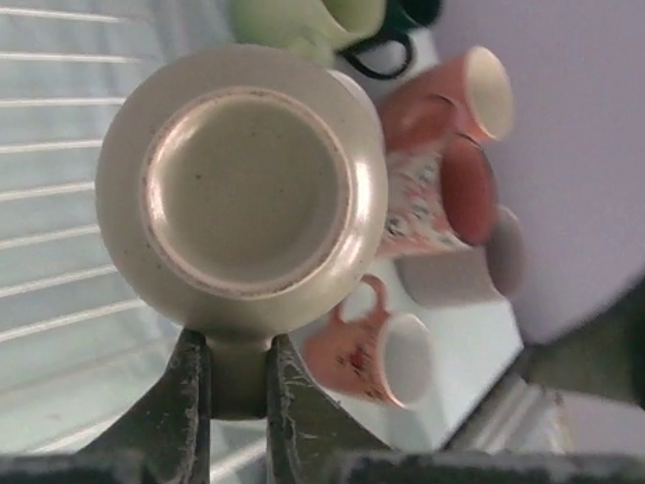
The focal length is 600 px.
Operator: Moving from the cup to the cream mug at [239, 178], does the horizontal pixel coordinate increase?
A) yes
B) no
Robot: B) no
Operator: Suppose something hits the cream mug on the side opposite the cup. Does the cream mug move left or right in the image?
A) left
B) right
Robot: B) right
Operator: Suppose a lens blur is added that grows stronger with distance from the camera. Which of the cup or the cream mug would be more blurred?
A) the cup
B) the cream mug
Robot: A) the cup
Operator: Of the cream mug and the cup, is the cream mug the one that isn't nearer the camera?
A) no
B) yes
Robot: A) no
